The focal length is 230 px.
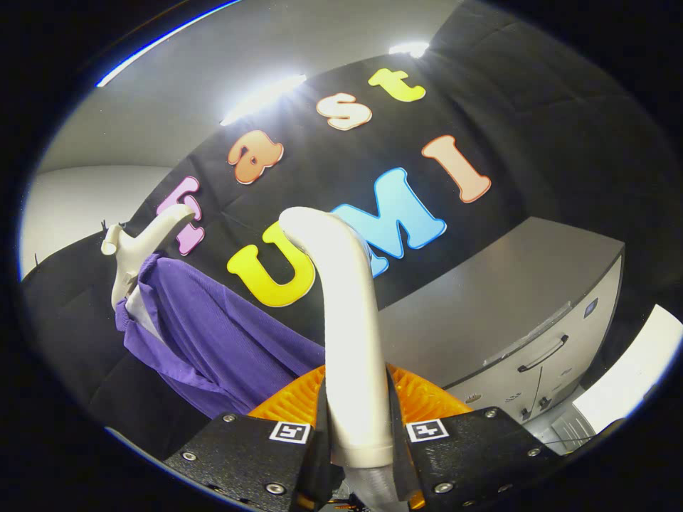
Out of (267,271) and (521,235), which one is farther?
(267,271)

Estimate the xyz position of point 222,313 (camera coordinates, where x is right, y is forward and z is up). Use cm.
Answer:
(-17.8, 30.5, -9.5)

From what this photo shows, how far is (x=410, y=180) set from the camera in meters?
0.764

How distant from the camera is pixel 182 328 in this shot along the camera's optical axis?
11.97 inches

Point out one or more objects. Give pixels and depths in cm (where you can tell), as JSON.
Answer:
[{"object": "white steamer handle", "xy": [343, 312], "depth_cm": 12.4}, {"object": "purple shirt", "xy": [208, 341], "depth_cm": 30.3}, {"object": "white hanger", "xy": [136, 249]}]

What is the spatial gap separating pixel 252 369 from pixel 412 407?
321mm

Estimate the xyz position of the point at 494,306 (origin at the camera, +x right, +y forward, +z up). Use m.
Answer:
(0.270, 0.342, -0.102)

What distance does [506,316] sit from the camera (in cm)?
30.1

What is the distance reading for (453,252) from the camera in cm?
76.7

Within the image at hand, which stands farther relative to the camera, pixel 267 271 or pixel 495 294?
pixel 267 271

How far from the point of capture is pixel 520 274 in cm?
35.8

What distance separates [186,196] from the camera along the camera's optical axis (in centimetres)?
82.0

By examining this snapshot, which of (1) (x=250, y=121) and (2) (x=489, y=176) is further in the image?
(1) (x=250, y=121)

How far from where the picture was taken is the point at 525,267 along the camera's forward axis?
36.3cm

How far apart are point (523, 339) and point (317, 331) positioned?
0.725m

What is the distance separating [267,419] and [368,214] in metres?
0.771

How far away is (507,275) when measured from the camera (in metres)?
0.384

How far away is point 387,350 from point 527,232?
1.581ft
